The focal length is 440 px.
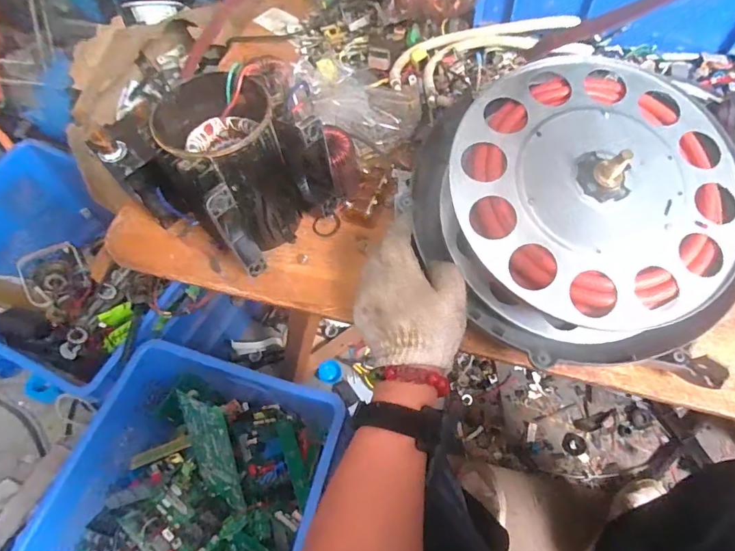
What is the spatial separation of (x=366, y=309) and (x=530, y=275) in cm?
14.4

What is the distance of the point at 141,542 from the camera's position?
730mm

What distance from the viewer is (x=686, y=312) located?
34.5 centimetres

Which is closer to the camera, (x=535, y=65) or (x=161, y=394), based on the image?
(x=535, y=65)

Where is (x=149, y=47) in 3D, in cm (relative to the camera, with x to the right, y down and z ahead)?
(-54.1, -56.6, 117.9)

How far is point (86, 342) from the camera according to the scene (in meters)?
0.994

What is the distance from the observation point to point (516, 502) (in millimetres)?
925

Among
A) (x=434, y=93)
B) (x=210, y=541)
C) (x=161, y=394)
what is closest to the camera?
(x=434, y=93)

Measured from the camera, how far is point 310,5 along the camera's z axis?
0.683 meters

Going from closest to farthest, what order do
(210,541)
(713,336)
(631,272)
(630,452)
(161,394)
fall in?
(631,272) → (713,336) → (210,541) → (161,394) → (630,452)

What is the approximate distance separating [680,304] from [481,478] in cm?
69.3

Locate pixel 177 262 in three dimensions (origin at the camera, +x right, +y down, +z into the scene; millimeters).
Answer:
(-199, -12, 481)

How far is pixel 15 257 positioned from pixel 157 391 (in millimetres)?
640

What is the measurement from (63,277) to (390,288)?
1.177 m

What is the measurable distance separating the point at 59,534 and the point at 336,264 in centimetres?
69.9

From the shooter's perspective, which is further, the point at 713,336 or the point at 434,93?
the point at 434,93

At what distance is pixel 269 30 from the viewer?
2.232ft

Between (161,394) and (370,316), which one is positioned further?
(161,394)

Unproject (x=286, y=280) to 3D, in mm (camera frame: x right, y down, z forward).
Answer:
(-83, 7, 463)

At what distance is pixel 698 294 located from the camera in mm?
349

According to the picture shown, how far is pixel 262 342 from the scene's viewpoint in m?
1.193

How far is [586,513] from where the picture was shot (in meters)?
0.922

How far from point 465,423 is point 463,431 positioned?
2.0 cm
